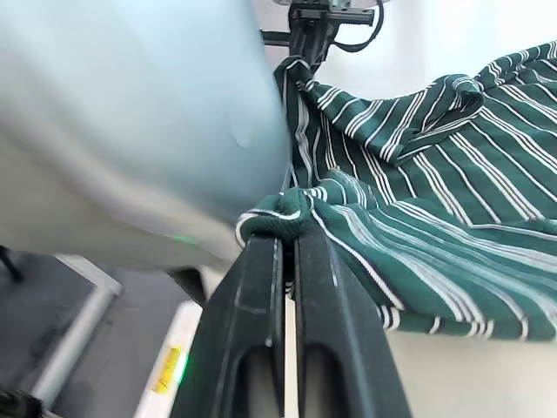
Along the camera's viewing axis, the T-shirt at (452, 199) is 195 millimeters out.
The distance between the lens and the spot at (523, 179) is 187 millimeters.
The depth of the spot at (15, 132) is 88 millimeters.
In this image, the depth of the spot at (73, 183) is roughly 105 millimeters.
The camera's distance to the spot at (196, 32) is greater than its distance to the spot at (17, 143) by 30 millimeters.
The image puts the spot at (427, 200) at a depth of 198 millimeters.
